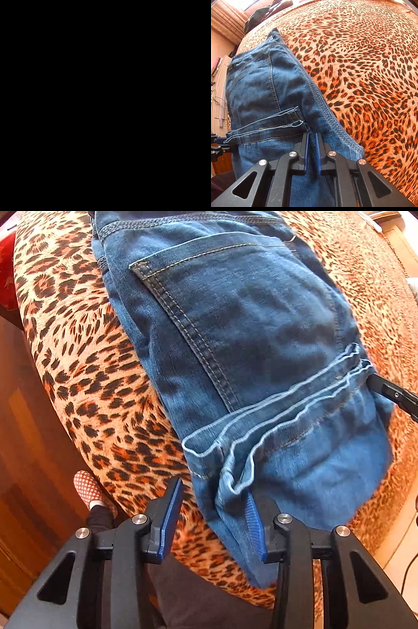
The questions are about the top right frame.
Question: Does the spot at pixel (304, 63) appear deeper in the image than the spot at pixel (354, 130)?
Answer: yes

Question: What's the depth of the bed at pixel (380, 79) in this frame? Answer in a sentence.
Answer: That's 5.1 in.

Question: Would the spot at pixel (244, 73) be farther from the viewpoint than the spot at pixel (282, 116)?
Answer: yes

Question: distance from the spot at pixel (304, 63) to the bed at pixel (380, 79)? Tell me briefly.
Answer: Estimated: 5.4 in.

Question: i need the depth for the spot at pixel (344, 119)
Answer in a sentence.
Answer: It's 5.1 in away.

